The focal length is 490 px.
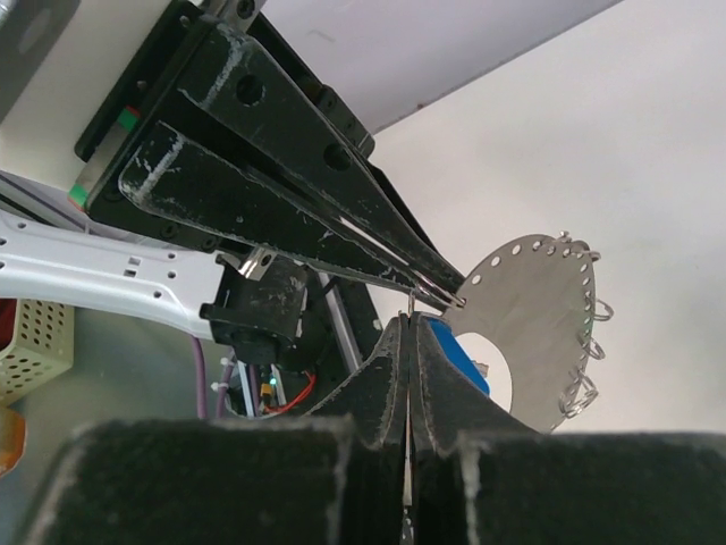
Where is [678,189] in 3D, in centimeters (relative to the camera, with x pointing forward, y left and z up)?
(44.4, -30.7, 8.1)

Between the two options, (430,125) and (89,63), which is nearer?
(89,63)

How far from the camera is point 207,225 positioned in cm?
13.8

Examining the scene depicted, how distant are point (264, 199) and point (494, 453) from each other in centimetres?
12.1

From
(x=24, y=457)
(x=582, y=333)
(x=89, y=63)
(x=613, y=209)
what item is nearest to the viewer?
(x=89, y=63)

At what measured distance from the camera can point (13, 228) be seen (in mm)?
396

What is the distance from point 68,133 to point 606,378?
0.404 m

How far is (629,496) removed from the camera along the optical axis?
0.029 meters

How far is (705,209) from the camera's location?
42.5cm

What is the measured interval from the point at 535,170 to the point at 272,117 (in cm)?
44.9

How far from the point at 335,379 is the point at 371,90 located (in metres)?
0.398

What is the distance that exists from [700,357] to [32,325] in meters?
0.710

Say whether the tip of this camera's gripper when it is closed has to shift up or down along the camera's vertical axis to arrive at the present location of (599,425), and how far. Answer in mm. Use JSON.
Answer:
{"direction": "down", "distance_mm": 108}

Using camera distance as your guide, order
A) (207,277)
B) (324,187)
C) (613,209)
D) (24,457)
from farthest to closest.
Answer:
(24,457) > (613,209) > (207,277) > (324,187)

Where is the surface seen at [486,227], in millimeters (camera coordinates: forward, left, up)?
(511, -132, 48)

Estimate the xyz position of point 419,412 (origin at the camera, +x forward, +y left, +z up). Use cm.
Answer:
(7.8, -0.9, -2.2)

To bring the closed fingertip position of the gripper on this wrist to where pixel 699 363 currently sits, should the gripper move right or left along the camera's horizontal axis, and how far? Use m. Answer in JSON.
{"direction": "right", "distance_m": 0.259}

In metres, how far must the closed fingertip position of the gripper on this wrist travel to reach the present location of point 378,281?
0.025

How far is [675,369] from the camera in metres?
0.375

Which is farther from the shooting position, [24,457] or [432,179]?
[24,457]

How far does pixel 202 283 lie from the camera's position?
40.3 cm

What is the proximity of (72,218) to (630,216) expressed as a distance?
686mm

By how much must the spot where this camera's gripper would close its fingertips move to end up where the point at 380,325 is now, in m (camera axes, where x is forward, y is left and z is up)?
(0.364, -0.005, -0.038)

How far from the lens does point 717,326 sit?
0.376 meters

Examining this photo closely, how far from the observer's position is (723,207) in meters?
0.418

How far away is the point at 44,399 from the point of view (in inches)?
25.49

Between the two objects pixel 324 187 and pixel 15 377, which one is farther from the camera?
pixel 15 377
